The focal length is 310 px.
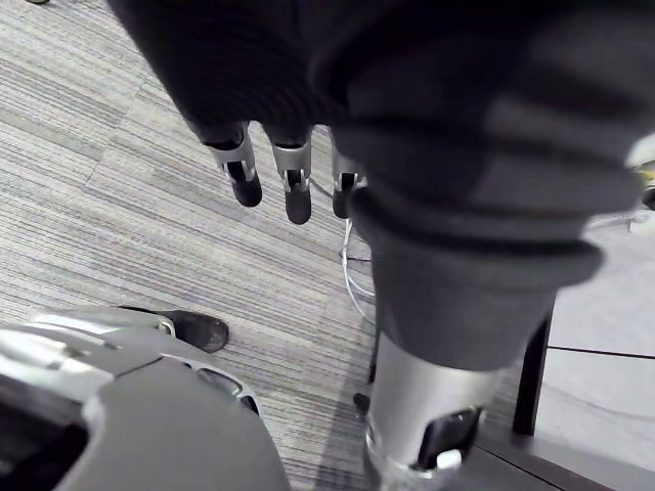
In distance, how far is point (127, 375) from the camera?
0.468ft

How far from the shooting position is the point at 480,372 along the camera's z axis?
82 mm

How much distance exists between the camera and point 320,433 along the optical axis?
0.59 meters

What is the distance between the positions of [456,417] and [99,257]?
625mm

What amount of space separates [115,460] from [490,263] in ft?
0.39

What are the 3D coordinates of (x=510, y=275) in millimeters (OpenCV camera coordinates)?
(35, 4, 63)

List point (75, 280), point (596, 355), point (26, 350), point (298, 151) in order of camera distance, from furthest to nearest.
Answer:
point (596, 355), point (75, 280), point (26, 350), point (298, 151)

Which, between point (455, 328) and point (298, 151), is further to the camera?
point (298, 151)

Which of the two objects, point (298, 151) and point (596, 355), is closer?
point (298, 151)

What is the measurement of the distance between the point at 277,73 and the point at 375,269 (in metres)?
0.05

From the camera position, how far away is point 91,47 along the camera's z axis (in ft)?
1.89

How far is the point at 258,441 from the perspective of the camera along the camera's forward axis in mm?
153

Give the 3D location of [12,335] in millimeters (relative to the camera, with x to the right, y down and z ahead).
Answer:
(-166, 40, 157)

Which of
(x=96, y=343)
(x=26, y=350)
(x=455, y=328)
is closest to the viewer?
(x=455, y=328)

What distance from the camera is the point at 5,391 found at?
128mm

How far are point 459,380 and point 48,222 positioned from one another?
67.8cm

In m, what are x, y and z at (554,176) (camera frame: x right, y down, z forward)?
(0.027, -0.010, 0.038)

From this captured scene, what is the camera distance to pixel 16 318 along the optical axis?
47.6 centimetres

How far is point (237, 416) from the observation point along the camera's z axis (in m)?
0.16

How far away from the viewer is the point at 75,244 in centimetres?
52.2

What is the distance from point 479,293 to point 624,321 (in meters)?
0.80

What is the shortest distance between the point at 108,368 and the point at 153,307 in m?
0.45
